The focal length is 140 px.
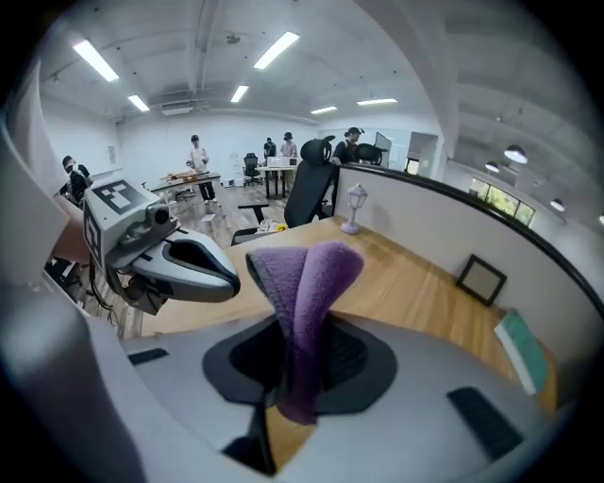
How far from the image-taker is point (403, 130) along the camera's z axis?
115.88 inches

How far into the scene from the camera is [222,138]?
12.172ft

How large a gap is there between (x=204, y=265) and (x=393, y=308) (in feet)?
1.19

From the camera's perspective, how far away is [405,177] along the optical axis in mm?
405

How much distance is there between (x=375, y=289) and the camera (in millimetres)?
318

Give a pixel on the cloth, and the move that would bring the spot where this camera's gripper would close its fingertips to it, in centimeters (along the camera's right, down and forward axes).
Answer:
(308, 279), offset (1.1, -2.8, -2.1)

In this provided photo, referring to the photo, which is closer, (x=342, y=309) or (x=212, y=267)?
(x=212, y=267)

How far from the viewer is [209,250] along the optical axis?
143 millimetres

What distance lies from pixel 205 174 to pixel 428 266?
9.809ft

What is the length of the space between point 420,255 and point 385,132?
16.148 feet

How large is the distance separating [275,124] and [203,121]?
2.46 metres

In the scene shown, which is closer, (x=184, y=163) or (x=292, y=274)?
(x=292, y=274)

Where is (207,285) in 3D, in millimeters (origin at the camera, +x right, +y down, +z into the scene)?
(-83, 41, 108)

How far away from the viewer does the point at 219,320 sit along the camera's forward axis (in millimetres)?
233

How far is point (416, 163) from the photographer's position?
310.8cm

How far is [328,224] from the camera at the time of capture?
61.3cm

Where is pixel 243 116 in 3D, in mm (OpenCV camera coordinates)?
(-1937, -4142, 3704)

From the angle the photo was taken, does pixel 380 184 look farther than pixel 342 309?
Yes
